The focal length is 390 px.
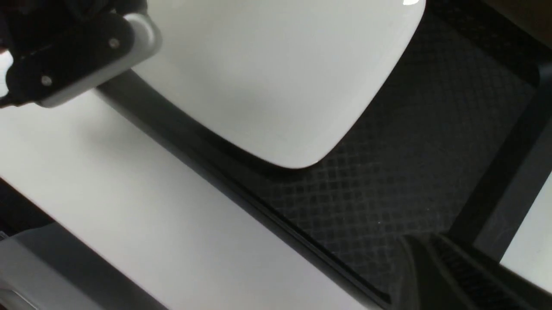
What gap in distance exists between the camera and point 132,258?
12.95 inches

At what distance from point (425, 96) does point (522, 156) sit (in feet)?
0.330

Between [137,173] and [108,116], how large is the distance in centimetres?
5.9

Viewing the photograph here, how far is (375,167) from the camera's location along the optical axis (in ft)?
1.186

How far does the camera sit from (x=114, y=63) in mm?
221

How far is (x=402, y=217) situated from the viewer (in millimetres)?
354

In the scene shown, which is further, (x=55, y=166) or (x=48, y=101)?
(x=55, y=166)

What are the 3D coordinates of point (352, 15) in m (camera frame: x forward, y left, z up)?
(0.380, -0.066, 0.142)

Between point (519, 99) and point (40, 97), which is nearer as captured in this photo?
point (40, 97)

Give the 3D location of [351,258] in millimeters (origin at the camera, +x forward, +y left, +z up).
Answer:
(342, -59, -84)

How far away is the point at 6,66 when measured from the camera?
353mm

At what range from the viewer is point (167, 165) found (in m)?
0.347

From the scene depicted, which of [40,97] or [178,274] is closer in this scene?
[40,97]

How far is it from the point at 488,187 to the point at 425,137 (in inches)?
2.86

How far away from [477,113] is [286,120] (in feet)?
0.618

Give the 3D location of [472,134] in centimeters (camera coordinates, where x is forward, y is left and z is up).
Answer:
(37.8, -18.0, 2.6)

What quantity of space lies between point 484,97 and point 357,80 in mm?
133

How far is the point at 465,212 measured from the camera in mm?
358

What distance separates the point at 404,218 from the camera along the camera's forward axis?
353 mm

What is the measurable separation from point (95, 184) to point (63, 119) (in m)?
0.066

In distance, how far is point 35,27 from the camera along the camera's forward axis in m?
0.211
